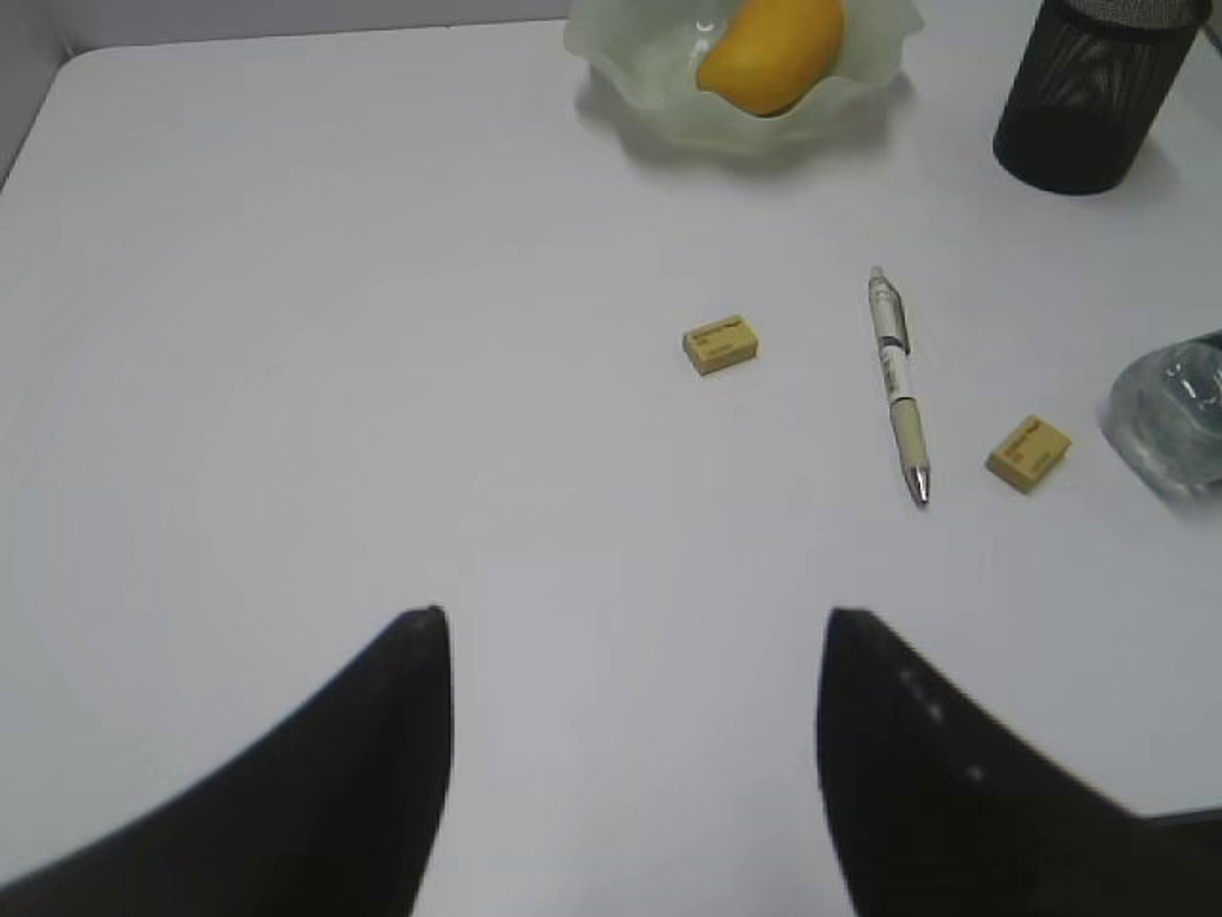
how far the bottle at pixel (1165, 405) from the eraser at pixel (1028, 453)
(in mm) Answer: Approximately 57 millimeters
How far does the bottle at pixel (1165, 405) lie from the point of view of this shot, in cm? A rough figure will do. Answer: Approximately 40 centimeters
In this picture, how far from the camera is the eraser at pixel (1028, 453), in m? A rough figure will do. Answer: Approximately 0.41 meters
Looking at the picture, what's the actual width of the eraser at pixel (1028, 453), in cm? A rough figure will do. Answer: Approximately 2 centimeters
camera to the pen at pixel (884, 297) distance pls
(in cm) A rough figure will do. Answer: Approximately 48 centimeters
